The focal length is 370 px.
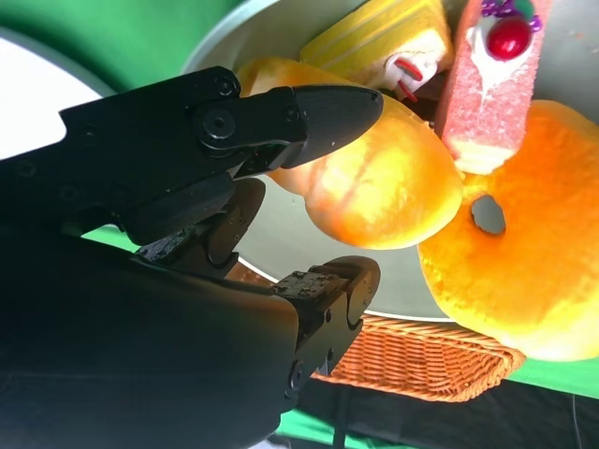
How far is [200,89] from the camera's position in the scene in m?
0.080

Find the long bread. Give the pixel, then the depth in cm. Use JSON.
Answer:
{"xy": [383, 181], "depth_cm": 12.3}

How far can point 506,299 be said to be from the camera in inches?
5.71

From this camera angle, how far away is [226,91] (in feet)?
0.270

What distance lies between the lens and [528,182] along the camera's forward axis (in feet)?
0.474

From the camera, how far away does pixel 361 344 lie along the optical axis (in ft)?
1.381

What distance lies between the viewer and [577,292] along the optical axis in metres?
0.122

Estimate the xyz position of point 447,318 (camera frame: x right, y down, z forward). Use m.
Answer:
(0.085, 0.057, 0.216)

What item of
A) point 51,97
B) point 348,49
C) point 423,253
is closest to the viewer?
point 348,49

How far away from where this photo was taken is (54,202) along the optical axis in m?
0.064

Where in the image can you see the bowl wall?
[402,280]

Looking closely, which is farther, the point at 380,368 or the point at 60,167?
the point at 380,368

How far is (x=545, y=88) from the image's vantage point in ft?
0.566

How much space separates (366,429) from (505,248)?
75.1 centimetres

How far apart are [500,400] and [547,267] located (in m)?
0.819

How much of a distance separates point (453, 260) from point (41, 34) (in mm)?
272

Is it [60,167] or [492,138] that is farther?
[492,138]

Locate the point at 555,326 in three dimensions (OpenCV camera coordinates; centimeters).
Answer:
(9.0, 3.7, 12.9)

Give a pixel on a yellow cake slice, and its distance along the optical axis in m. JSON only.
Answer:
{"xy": [383, 38], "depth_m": 0.142}

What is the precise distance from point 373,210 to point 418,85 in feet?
0.206
